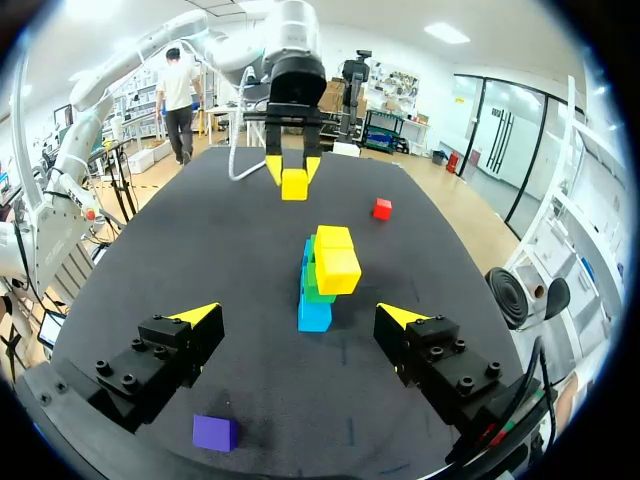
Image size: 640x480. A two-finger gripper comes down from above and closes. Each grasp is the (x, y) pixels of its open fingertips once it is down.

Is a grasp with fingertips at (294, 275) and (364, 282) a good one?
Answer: Yes

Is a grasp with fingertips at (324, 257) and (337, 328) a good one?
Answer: No

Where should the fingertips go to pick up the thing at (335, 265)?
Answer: [[289, 263], [365, 266]]

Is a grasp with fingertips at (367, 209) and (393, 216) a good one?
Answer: Yes

